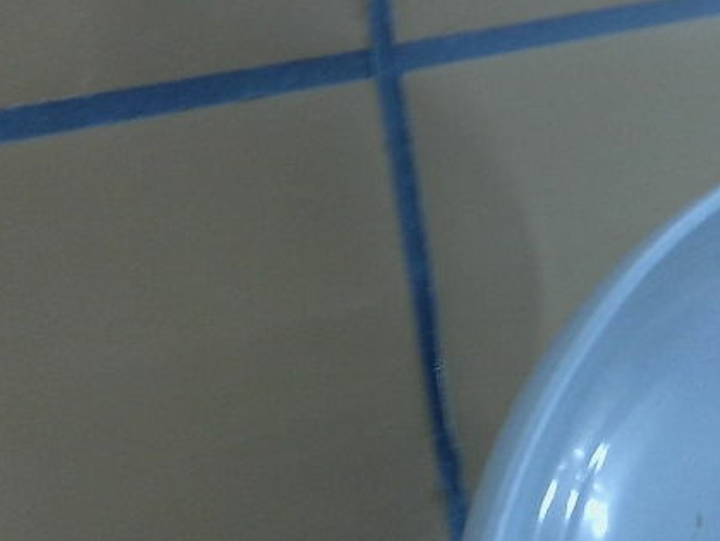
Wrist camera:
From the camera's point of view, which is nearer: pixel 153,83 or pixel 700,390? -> Measured from the camera, the closer of pixel 153,83 and pixel 700,390 is pixel 700,390.
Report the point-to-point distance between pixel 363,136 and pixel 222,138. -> Between pixel 363,136 and pixel 222,138, the distance is 4.9 cm.
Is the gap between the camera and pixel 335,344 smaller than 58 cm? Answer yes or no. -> Yes.
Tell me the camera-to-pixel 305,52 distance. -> Pixel 305,52 appears at a camera distance of 27.2 cm.
